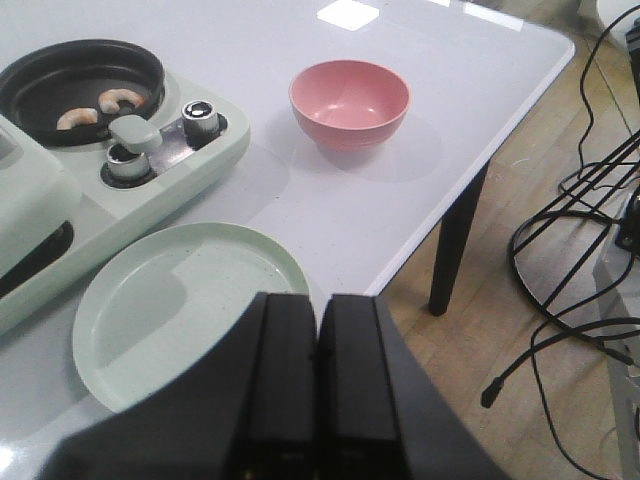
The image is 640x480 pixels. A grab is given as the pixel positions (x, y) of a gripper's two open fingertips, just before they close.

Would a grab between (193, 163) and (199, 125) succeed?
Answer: No

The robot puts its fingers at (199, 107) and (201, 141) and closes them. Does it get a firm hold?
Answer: Yes

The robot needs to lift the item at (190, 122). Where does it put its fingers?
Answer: [[172, 127], [228, 120]]

